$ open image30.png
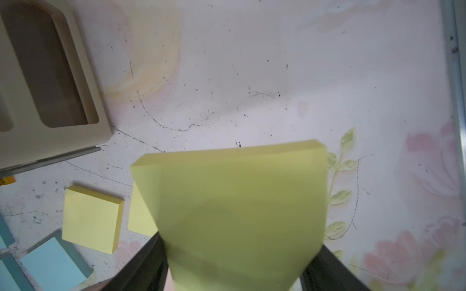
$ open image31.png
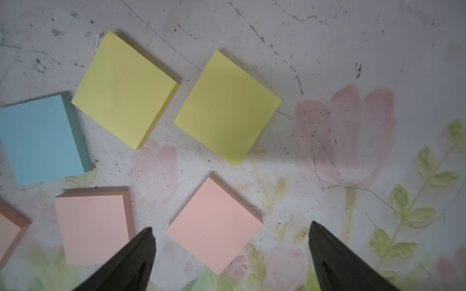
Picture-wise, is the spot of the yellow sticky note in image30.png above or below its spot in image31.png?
below
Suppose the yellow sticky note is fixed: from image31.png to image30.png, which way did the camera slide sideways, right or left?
right
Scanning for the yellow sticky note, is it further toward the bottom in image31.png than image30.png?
no
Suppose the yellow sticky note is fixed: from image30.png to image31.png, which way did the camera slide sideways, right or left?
left
